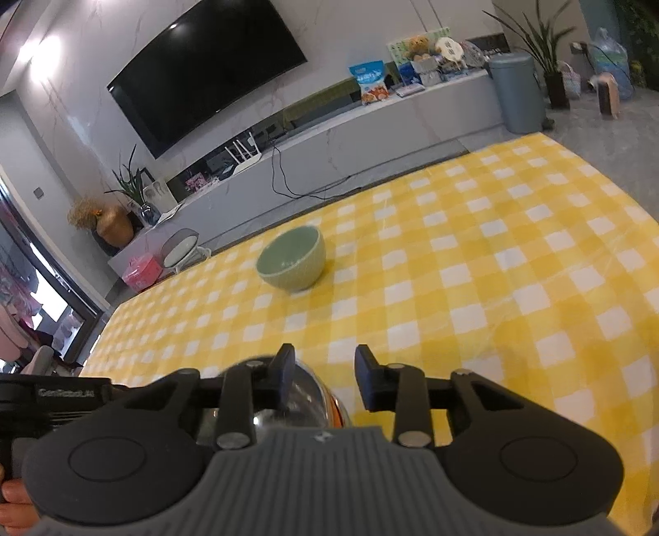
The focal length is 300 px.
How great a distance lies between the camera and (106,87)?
1.44m

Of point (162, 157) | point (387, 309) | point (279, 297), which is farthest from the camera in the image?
point (162, 157)

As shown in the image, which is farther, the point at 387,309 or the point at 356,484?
the point at 387,309

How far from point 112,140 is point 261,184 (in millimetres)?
1299

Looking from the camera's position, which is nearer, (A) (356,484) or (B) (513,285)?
(A) (356,484)

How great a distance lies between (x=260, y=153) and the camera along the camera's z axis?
1.72 m

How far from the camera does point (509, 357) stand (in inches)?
8.14

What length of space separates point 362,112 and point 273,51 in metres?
0.60

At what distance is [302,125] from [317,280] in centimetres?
159.8

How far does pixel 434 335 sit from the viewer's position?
0.26 meters

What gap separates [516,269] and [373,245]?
0.19m

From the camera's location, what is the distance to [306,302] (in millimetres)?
375

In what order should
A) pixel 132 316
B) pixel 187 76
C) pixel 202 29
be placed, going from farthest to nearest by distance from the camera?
1. pixel 187 76
2. pixel 202 29
3. pixel 132 316

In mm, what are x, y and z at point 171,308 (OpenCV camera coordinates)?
(-302, 60, 560)

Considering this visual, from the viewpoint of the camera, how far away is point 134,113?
1532mm

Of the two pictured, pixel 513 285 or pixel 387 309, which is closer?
pixel 513 285

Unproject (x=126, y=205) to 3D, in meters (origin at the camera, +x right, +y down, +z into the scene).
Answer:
(-1.621, -0.593, 2.119)

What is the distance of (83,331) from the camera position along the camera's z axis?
2029 mm

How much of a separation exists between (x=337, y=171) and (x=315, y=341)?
1449 millimetres

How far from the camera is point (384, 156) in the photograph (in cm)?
153.5

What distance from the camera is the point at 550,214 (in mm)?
277

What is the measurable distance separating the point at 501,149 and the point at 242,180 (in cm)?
152.6

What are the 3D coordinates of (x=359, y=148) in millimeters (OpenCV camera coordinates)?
(189, -680, 1517)
